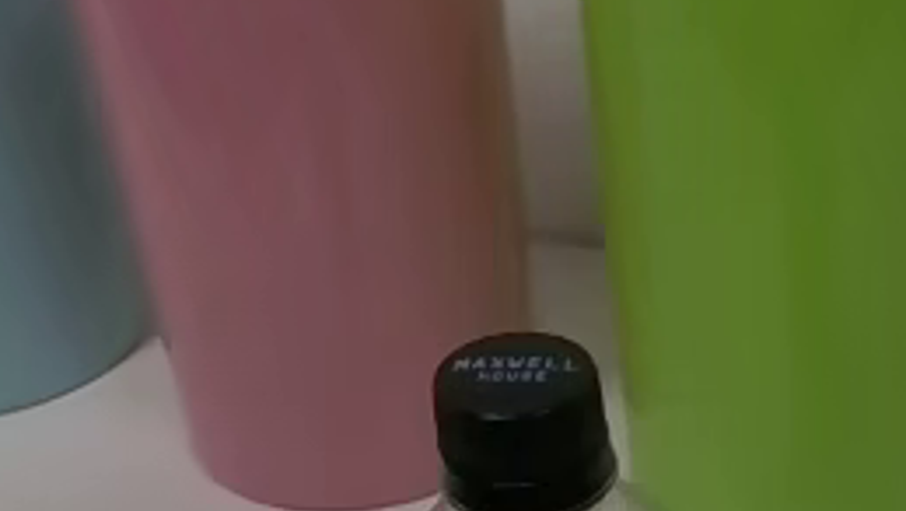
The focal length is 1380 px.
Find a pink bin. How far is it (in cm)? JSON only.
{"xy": [313, 120], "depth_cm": 45.1}
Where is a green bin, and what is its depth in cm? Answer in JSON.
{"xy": [855, 134], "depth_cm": 35.8}
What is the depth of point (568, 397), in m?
0.235
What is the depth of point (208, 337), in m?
0.511
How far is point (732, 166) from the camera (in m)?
0.380
